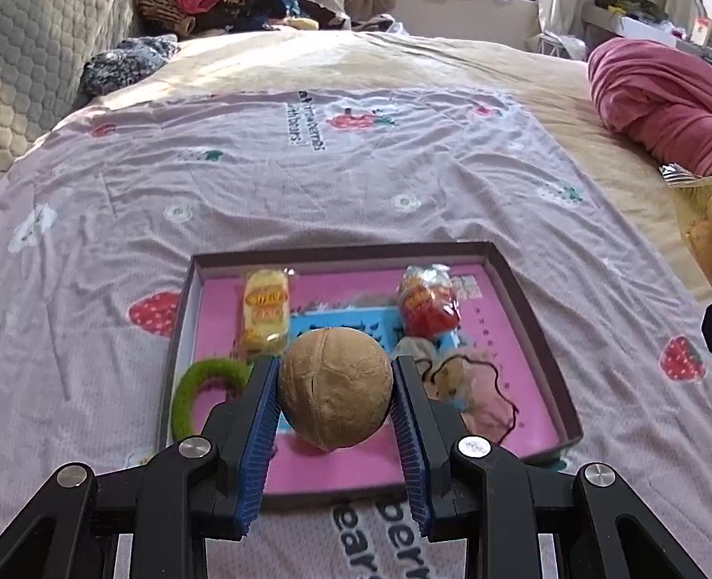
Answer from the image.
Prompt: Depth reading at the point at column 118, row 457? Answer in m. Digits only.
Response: 0.263

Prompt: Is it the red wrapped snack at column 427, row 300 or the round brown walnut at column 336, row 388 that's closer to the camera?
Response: round brown walnut

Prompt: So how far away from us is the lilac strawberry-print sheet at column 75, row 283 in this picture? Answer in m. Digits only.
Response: 0.377

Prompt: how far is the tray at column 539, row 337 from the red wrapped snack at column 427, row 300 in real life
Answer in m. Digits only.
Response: 0.109

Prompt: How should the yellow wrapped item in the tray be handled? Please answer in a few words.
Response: Grip gently to avoid crushing

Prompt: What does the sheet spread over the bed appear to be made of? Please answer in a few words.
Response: Thin woven fabric

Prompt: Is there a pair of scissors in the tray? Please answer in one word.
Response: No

